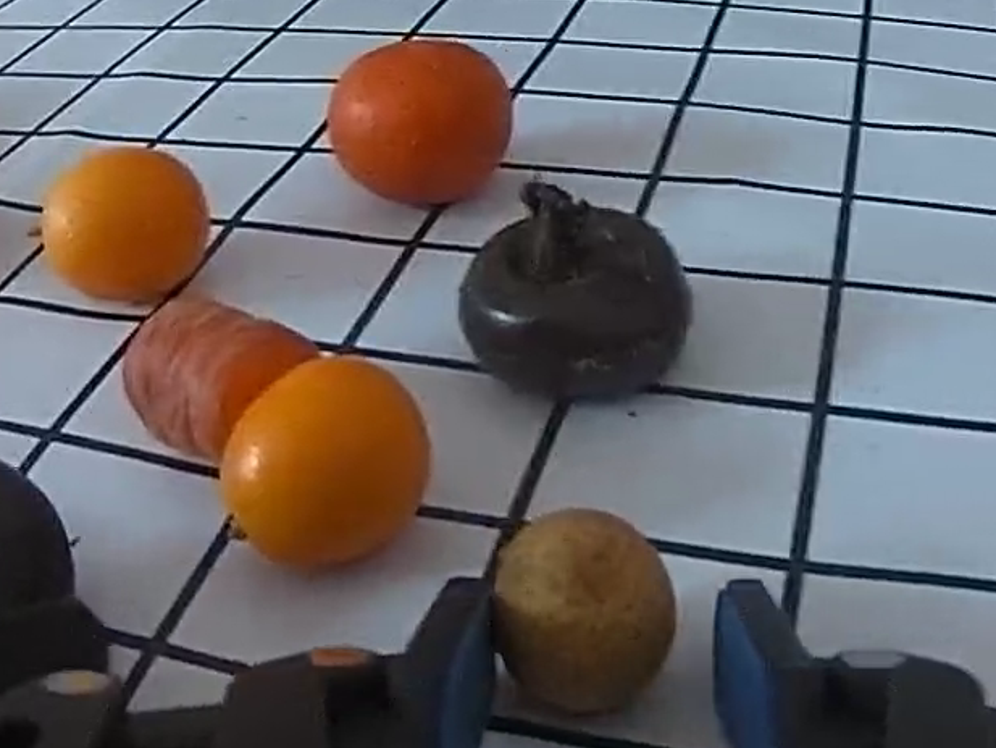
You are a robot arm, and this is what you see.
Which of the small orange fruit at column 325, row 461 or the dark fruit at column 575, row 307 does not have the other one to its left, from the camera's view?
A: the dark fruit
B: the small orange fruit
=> B
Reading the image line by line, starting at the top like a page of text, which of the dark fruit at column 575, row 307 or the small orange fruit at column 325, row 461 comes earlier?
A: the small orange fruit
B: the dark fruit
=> B
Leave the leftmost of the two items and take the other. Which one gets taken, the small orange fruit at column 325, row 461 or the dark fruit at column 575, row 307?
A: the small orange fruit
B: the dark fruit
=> B
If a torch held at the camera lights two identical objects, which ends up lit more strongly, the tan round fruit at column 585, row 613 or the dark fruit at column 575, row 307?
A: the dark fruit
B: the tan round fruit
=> B
